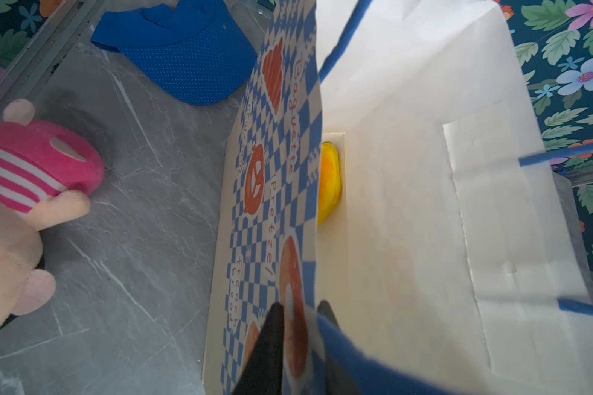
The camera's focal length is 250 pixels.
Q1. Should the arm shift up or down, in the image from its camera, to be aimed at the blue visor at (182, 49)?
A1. up

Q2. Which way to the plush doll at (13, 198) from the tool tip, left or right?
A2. left

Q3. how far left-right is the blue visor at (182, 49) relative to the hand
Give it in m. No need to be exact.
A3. 0.15 left

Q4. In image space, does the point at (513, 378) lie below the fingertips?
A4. yes

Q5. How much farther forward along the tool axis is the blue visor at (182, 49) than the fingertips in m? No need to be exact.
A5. 0.31

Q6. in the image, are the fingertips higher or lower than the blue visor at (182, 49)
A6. lower

